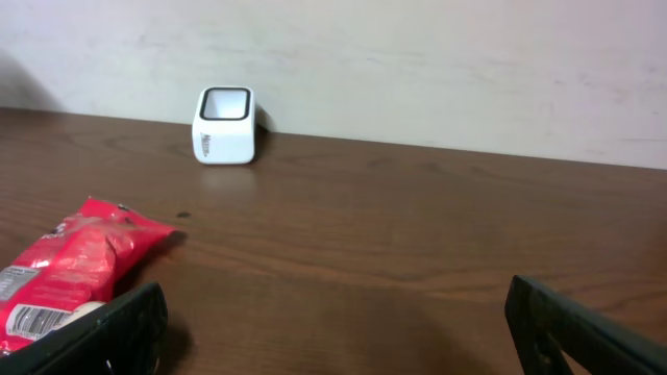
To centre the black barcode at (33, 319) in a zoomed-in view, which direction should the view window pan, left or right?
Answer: left
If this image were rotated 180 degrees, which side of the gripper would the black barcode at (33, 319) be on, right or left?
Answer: right
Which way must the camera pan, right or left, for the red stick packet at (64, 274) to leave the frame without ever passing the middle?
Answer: right
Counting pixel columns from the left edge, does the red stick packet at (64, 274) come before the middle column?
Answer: yes
